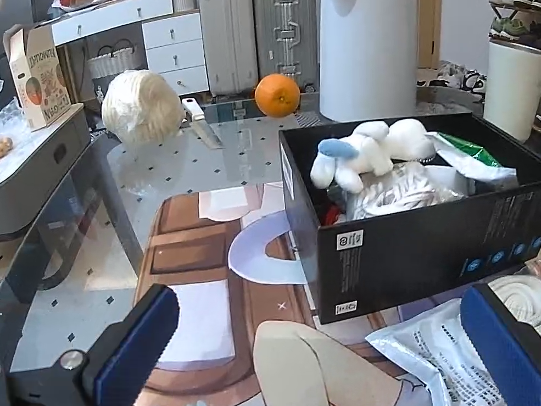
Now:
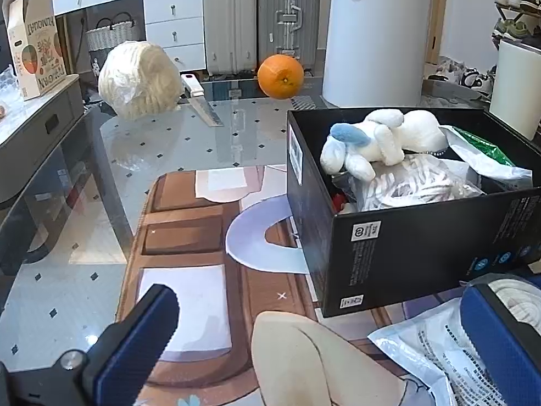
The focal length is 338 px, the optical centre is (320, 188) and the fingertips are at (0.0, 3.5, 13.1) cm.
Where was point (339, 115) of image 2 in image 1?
[328, 131]
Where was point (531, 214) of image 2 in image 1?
[519, 212]
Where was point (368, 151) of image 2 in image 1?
[358, 163]
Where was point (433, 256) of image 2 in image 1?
[423, 260]
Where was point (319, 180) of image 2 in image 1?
[306, 195]
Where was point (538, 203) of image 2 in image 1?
[525, 201]
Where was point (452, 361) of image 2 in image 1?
[448, 359]
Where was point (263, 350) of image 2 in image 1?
[264, 357]
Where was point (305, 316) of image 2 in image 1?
[304, 323]
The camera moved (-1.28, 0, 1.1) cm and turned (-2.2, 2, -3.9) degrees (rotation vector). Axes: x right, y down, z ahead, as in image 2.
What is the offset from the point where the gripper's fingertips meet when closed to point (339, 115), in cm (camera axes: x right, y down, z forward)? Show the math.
Same point in image 1: (328, 131)
Lens distortion: small
Without the rotation = (328, 131) rotated by (2.2, -2, 3.9) degrees = (321, 118)
Shift in x = 321 − 339 = -18 px
Pixels from centre = 321 − 320 = 1 px
Depth = (focal length × move right − pixels from centre × move ahead) ÷ shift = (338 × (-1.28) − 1 × 1.1) ÷ (-18) = (-432.64 − 1.1) ÷ (-18) = -433.74 ÷ (-18) = 24.1 cm
Right of the camera = (x − centre x) × depth ÷ focal length = (339 − 320) × 24.1 ÷ 338 = 1.4 cm
Down from the camera = (y − centre y) × depth ÷ focal length = (115 − 188) × 24.1 ÷ 338 = -5.2 cm
Offset = (right, down, depth) − fingertips = (1.4, -5.2, 24.1) − (0.0, 3.5, 13.1) = (1.4, -8.7, 11.0) cm
Between the fingers? no
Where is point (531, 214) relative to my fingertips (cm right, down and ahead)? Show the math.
Same point in image 1: (519, 212)
Lens distortion: too large to triangulate
Depth by eye ≈ 17.8 cm
Right of the camera ≈ 13.0 cm
Down from the camera ≈ 1.6 cm
Offset = (right, down, depth) − fingertips = (13.0, 1.6, 17.8) − (0.0, 3.5, 13.1) = (13.0, -1.9, 4.7) cm
Between the fingers? no
